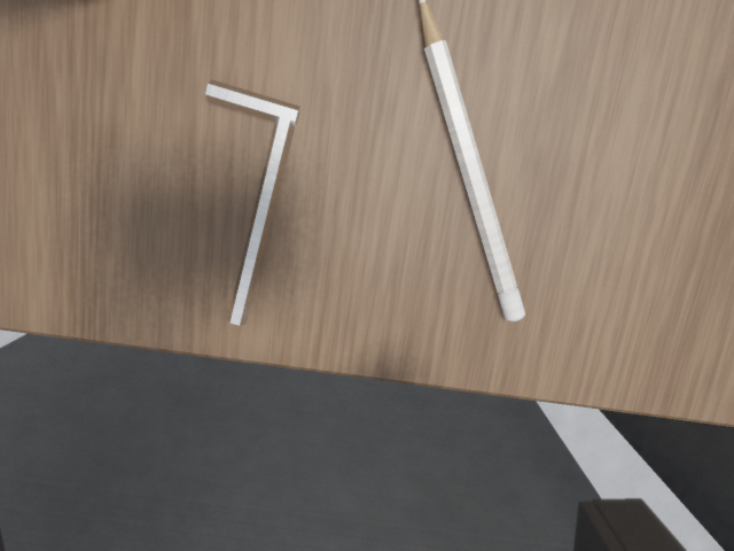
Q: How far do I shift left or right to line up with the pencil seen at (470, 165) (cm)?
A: right: 5.1
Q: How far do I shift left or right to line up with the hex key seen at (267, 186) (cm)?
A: left: 2.2
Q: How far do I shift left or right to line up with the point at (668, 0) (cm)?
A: right: 11.9
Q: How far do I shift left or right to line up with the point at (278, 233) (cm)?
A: left: 2.0
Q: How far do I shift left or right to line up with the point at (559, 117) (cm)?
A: right: 8.4
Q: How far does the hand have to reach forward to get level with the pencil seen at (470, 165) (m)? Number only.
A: 0.122
